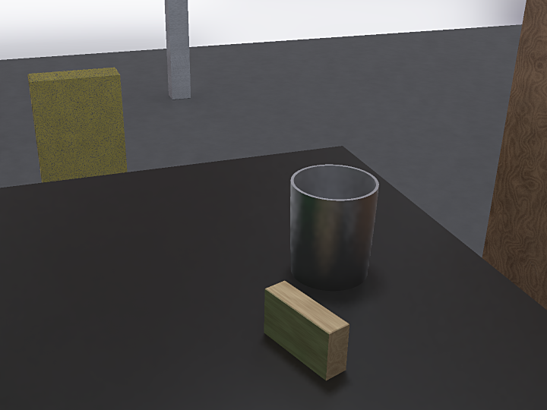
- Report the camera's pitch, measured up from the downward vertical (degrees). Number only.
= 64
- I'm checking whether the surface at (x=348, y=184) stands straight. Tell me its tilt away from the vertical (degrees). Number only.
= 1
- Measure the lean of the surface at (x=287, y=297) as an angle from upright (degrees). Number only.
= 90
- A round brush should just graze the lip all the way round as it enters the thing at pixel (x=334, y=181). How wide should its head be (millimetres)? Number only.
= 88
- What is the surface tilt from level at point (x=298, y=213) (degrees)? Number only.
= 89
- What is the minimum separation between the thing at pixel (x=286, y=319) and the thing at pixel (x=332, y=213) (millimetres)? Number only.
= 73
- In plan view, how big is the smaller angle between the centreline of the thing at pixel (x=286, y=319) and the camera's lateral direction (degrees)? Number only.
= 51
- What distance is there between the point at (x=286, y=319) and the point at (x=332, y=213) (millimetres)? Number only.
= 126
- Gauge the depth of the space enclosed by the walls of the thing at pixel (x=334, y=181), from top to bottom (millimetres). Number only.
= 107
